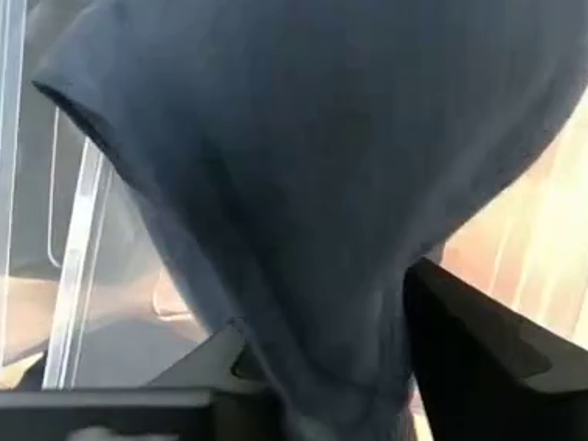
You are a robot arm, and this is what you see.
extra depth of point (154, 170) over point (165, 413) = 0.03m
range to point (464, 435) = 0.08m
closer one (point (100, 297), point (307, 76)) = Point (307, 76)
depth reading for point (239, 160) = 0.07m
point (501, 126) camera depth = 0.08m
point (154, 170) ↔ point (165, 413) distance = 0.04m
Distance (point (239, 160), point (501, 126)) = 0.04m
